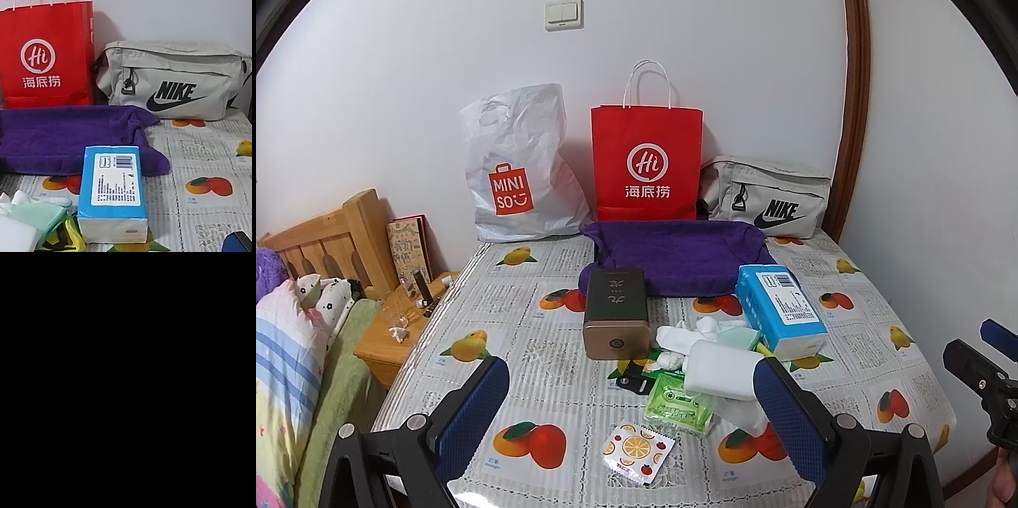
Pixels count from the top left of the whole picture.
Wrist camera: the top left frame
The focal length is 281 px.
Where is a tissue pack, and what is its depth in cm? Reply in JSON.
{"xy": [111, 188], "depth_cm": 38.1}
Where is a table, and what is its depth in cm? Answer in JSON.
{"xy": [212, 188], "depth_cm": 45.3}
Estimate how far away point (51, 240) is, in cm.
35.4
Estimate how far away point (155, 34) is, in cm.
70.0
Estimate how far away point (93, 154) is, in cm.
44.9
